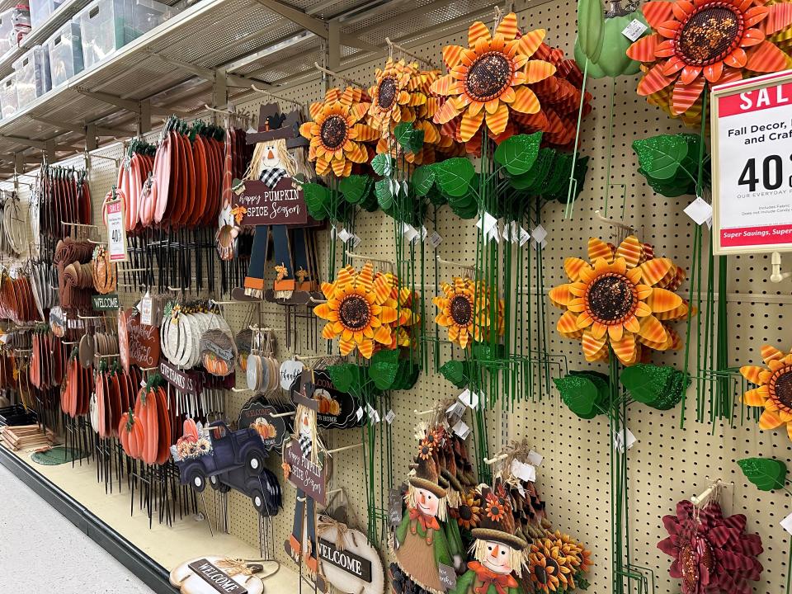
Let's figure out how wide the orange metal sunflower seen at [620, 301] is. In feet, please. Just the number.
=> 0.9
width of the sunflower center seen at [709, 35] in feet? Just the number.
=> 0.4
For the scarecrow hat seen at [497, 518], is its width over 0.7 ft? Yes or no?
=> no
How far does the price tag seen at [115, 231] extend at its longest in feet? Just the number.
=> 0.8
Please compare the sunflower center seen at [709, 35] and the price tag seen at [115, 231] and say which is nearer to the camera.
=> sunflower center
